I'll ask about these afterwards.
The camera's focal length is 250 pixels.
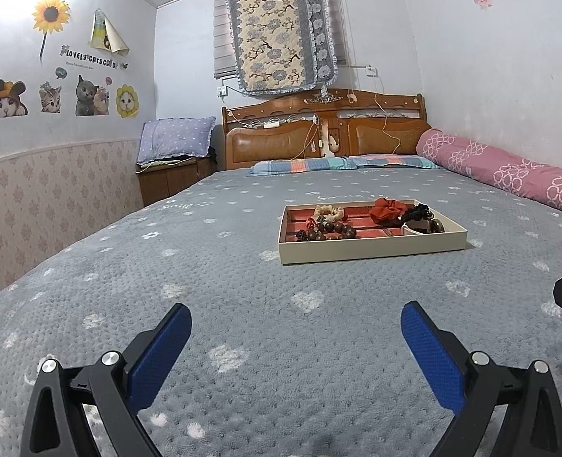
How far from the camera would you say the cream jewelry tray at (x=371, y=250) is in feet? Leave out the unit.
1.2
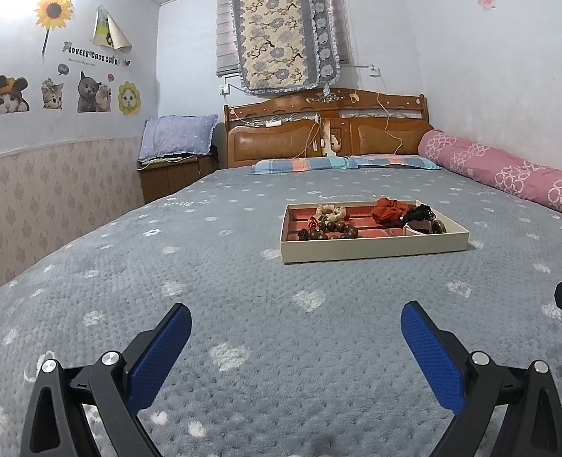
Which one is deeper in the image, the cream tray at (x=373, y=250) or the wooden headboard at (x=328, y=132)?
wooden headboard
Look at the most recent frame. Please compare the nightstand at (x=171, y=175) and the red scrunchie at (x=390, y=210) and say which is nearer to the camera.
red scrunchie
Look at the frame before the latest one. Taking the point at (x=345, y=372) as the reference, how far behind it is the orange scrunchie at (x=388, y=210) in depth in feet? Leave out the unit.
1.0
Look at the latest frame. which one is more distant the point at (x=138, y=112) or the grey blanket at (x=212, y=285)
point at (x=138, y=112)
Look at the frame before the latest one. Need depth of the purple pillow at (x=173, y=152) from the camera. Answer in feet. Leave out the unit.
6.1
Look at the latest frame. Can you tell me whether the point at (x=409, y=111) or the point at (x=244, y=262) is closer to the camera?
point at (x=244, y=262)
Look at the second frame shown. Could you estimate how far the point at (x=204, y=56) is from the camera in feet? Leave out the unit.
6.4
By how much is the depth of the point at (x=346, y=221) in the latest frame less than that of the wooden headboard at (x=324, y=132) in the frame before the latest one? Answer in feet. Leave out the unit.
4.5
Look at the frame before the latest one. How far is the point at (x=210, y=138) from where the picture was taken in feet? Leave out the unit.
7.0
